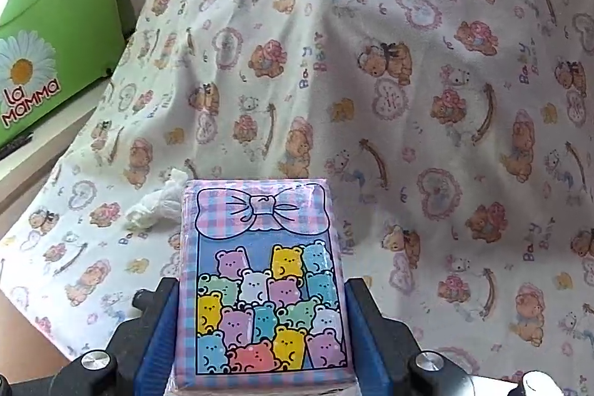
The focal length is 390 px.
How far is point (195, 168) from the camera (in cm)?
34.1
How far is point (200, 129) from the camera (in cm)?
33.7
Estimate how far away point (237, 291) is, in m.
0.11
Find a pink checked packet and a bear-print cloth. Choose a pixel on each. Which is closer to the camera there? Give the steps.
Pink checked packet: at (261, 320), depth ≈ 10.4 cm
Bear-print cloth: at (400, 1), depth ≈ 23.1 cm
Depths: 10.4 < 23.1
Answer: pink checked packet
